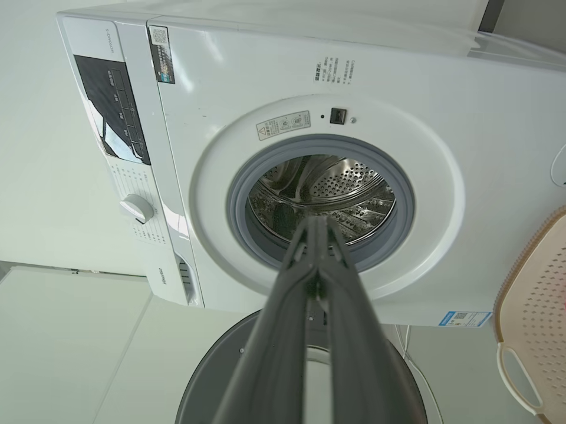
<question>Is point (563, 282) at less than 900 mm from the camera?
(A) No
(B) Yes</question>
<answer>B</answer>
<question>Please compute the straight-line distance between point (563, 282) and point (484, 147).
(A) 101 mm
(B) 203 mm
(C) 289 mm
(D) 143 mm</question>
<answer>C</answer>
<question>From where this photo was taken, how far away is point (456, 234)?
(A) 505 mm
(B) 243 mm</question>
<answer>A</answer>
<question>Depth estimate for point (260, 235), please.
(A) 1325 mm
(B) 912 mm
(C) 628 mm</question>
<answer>C</answer>
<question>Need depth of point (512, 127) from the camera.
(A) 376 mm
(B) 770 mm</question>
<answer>A</answer>
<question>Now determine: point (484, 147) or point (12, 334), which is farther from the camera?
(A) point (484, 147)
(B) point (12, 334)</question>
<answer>B</answer>
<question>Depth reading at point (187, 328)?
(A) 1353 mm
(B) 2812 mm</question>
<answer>A</answer>
